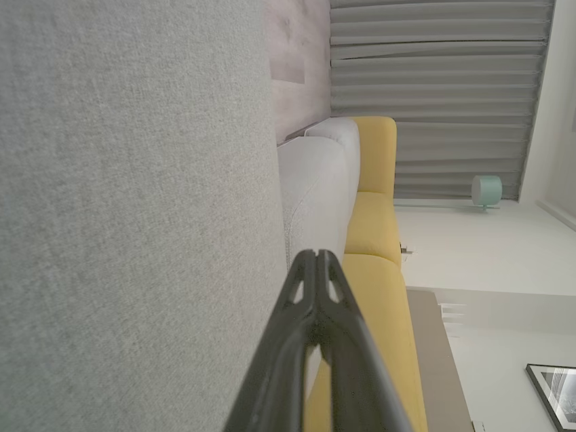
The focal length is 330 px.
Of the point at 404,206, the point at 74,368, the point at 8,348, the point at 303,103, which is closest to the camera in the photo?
the point at 8,348

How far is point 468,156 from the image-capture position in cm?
333.9

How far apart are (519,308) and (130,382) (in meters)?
2.26

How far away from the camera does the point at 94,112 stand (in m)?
0.14

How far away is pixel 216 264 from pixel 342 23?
358.8cm

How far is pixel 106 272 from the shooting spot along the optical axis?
0.14 meters

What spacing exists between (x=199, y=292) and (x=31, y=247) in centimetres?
10.6

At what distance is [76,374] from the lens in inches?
5.06

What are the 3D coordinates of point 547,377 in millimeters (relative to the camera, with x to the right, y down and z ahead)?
(1295, 807, 1476)

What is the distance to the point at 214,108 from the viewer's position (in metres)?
0.23

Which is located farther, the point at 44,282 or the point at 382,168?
the point at 382,168

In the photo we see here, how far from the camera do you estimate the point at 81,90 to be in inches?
5.23

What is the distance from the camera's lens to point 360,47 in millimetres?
3260

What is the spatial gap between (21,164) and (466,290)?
84.78 inches

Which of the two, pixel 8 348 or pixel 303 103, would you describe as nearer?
pixel 8 348

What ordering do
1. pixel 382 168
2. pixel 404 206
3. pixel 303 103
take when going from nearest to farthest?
pixel 303 103 → pixel 382 168 → pixel 404 206

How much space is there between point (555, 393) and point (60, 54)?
2.06 meters

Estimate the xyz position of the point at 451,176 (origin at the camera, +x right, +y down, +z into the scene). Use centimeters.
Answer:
(175.4, -42.6, 344.6)

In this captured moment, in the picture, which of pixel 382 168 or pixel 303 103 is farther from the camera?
pixel 382 168

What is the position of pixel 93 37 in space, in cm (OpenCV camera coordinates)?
(-7.7, -7.1, 13.9)

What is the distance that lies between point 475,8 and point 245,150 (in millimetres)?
3643

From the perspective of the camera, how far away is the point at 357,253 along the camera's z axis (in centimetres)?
179.0

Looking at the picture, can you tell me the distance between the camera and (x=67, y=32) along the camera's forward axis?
0.418 ft
